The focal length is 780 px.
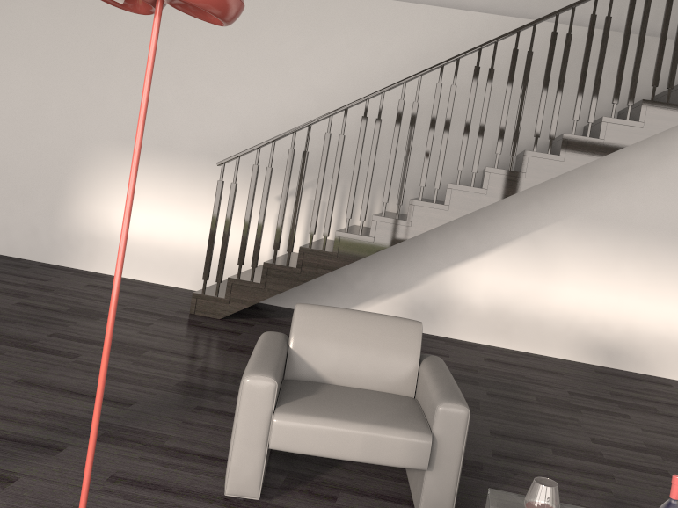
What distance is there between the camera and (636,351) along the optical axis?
6967 mm

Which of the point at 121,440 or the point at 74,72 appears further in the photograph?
the point at 74,72

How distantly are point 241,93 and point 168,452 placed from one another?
441 centimetres

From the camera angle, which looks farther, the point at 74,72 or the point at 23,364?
the point at 74,72

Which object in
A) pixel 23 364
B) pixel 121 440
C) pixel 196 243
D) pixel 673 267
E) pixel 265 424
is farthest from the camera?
pixel 196 243

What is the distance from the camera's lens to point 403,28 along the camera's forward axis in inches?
278

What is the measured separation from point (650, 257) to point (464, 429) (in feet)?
14.3

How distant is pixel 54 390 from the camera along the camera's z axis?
14.0 feet

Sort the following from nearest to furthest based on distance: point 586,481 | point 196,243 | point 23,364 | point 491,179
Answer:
point 586,481 → point 23,364 → point 491,179 → point 196,243

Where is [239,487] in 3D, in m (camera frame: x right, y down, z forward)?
(-0.40, 0.93, 3.23)

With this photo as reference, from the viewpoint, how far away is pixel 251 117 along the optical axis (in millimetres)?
7365

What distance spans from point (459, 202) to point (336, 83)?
6.15 feet

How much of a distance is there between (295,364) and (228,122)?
4126 mm

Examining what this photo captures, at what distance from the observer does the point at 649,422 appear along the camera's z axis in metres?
5.40

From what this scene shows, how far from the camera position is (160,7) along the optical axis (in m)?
1.72

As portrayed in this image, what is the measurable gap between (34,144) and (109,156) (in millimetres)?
775

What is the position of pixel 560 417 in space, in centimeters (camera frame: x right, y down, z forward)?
(147, 108, 518)

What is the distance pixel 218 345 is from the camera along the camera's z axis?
569 cm

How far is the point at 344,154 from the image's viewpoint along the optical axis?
7249mm

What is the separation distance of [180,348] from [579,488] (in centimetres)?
279

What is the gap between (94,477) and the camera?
331 centimetres

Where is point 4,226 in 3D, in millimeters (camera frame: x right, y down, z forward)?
(-3284, -281, 7869)

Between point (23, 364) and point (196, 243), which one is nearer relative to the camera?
point (23, 364)
